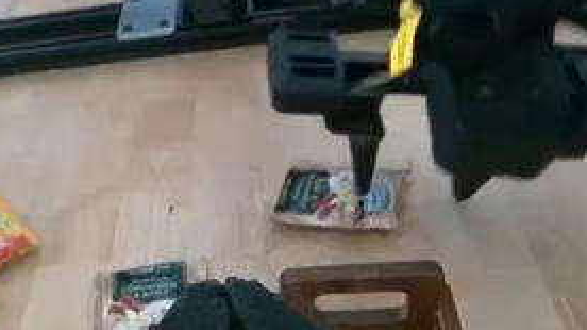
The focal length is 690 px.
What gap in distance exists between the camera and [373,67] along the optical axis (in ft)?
1.175

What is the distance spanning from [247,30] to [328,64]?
0.241 meters

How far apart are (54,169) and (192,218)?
0.120 metres

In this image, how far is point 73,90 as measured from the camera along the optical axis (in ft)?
1.805

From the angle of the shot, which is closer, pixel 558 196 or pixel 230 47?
pixel 558 196

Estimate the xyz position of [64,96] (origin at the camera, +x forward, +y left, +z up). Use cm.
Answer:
(54.3, 18.7, 5.6)

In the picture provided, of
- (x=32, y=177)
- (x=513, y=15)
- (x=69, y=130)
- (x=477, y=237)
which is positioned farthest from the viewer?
(x=69, y=130)

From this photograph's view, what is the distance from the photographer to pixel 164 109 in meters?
0.520

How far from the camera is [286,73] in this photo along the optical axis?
34.2 centimetres

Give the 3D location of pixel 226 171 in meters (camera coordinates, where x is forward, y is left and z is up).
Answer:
(0.462, 0.046, -0.004)

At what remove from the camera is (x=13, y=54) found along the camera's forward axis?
569mm

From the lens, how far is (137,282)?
38.9 cm

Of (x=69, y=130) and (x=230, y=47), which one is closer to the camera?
(x=69, y=130)

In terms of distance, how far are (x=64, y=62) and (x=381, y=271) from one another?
37.7 cm

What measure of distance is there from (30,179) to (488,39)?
31.4 centimetres

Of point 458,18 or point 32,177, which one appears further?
point 32,177

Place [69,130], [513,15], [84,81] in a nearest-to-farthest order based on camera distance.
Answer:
[513,15] < [69,130] < [84,81]

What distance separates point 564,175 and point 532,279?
0.086 meters

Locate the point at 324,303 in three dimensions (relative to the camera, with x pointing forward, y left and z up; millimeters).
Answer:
(357, -14, -70)

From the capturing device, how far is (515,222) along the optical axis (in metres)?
0.414

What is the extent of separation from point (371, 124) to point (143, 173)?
6.83 inches

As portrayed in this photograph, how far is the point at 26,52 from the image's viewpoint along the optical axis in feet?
1.869

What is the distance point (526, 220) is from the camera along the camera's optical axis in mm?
415
